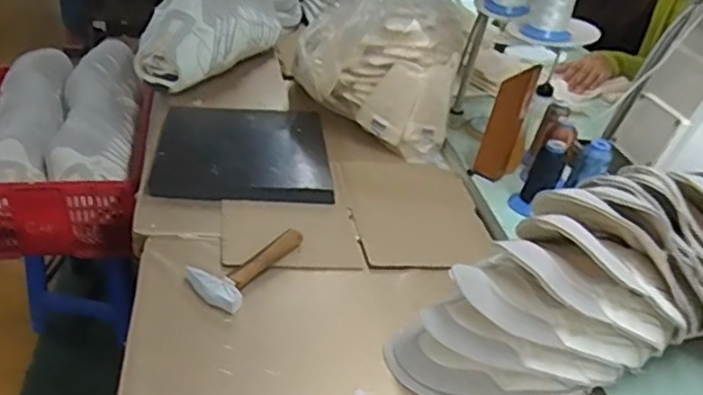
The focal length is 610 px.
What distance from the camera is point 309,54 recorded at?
123.6cm

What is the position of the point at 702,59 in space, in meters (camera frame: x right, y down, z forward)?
(0.510, -0.197, 1.048)

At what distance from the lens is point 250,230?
2.988 feet

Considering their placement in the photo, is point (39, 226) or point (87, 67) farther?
point (87, 67)

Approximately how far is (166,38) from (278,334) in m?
0.777

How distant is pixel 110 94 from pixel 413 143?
772 mm

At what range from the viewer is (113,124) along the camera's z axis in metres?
1.397

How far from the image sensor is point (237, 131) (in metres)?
1.108

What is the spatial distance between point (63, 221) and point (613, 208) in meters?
0.973

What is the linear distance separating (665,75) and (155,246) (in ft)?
2.797

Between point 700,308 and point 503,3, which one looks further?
point 503,3

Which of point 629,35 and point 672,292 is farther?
point 629,35

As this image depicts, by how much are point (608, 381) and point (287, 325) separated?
35.5 cm

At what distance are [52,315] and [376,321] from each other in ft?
3.771

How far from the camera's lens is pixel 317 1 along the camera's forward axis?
1779 mm

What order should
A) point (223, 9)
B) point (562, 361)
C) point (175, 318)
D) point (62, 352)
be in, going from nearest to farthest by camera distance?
1. point (562, 361)
2. point (175, 318)
3. point (223, 9)
4. point (62, 352)

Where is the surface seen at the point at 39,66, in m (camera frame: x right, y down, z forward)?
(-0.765, -0.324, 1.437)

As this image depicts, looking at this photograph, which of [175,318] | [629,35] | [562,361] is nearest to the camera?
[562,361]

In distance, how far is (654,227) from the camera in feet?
2.202

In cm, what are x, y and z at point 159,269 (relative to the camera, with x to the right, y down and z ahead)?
(-26.7, 9.9, 81.5)

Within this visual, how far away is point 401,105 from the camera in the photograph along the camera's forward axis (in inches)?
44.71

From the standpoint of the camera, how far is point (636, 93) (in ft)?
3.759

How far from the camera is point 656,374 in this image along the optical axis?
0.726 m
